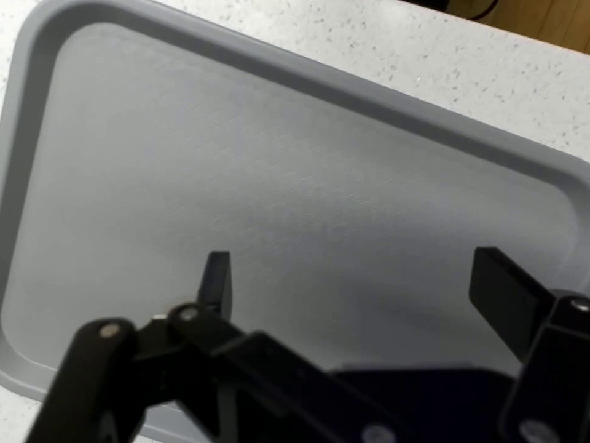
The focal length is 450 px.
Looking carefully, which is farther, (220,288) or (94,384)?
(220,288)

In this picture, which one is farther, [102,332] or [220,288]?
[220,288]

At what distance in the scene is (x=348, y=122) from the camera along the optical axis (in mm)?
302

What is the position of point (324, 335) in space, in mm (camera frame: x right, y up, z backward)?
(22, -86, -342)

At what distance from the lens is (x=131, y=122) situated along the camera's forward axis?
29.9 centimetres

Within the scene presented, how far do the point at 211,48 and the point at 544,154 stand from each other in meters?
0.223

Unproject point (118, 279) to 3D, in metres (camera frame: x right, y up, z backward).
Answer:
(-0.132, -0.043, -0.328)

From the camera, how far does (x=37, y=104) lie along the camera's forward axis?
0.289m

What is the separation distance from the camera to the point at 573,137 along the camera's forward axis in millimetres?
309

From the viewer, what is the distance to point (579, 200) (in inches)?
12.37

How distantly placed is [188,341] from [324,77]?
219 mm

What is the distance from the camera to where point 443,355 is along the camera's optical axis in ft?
1.139

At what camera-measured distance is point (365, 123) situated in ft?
0.991

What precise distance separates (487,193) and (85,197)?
28.1cm

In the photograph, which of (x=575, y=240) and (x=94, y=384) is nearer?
(x=94, y=384)

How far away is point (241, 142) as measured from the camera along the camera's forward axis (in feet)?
0.996

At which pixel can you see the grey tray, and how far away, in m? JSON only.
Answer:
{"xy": [239, 154], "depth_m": 0.306}

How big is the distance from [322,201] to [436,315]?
4.76 inches
